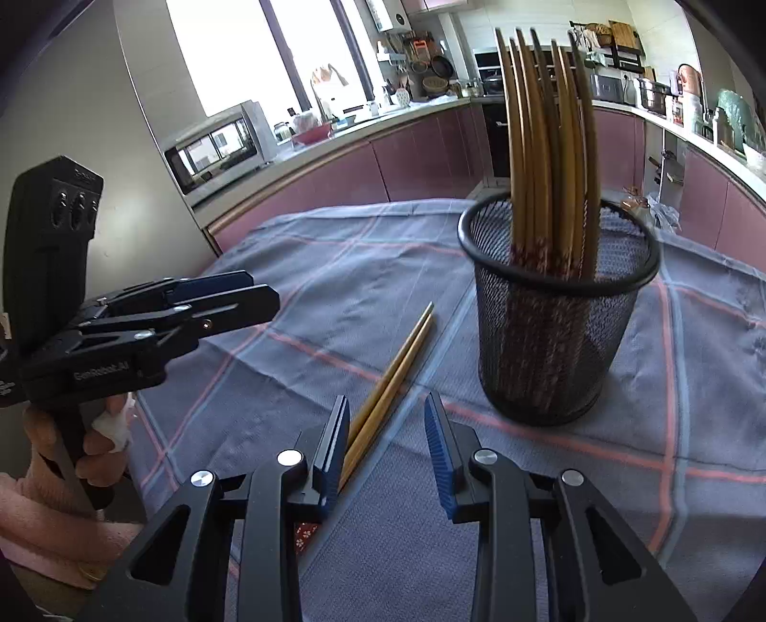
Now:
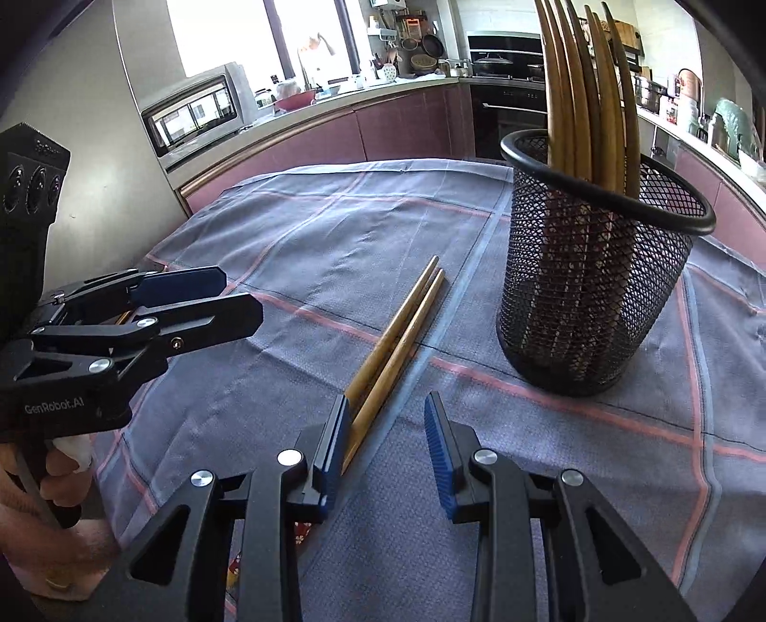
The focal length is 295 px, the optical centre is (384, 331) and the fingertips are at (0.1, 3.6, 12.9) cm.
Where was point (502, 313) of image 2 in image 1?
[481, 356]
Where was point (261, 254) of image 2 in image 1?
[284, 300]
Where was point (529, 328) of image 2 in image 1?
[500, 370]
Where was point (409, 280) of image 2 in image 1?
[408, 325]
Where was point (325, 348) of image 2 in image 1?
[337, 386]
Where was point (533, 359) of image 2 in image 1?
[504, 395]
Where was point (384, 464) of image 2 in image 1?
[378, 479]
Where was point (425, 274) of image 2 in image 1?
[421, 320]
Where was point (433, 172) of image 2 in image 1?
[437, 215]
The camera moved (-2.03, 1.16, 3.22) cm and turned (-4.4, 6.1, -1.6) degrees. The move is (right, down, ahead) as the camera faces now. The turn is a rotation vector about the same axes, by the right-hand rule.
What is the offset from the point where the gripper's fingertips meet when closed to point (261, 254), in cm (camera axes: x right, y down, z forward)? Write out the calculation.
In image 1: (284, 300)
Lens distortion: too large to triangulate
Depth ≈ 23.8 cm
Right of the camera ≈ -10.9 cm
Down from the camera ≈ -6.8 cm
Offset = (right, down, depth) - fingertips = (-10.9, -6.8, 23.8) - (0.1, 3.6, 12.9) = (-11.0, -10.4, 10.9) cm
Between the fingers? no
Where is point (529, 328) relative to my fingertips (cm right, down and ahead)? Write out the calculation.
In image 1: (500, 370)
Lens distortion: too large to triangulate
Depth ≈ 11.2 cm
Right of the camera ≈ 6.0 cm
Down from the camera ≈ -0.1 cm
Offset = (right, down, depth) - fingertips = (6.0, -0.1, 11.2) - (0.1, 3.6, 12.9) = (5.9, -3.7, -1.7) cm
Between the fingers? no
